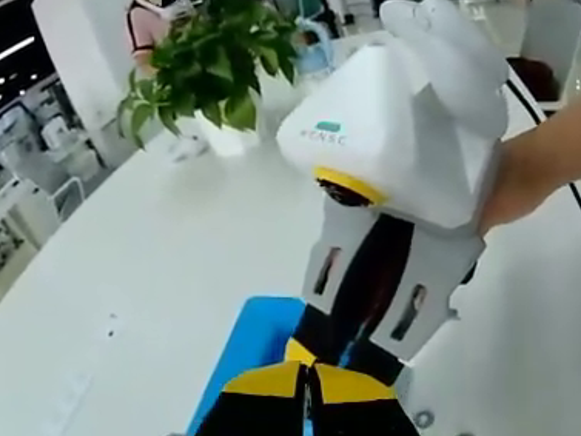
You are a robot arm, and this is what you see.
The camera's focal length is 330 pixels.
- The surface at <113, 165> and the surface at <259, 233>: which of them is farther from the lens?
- Looks like the surface at <113, 165>.
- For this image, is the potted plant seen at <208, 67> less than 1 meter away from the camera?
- yes
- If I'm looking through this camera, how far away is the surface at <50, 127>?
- 2.423 meters, roughly.
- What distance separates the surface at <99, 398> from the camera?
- About 0.304 meters.
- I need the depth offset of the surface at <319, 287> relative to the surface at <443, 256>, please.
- Roughly 0.040 meters.
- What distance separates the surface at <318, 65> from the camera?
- 0.655 meters from the camera.
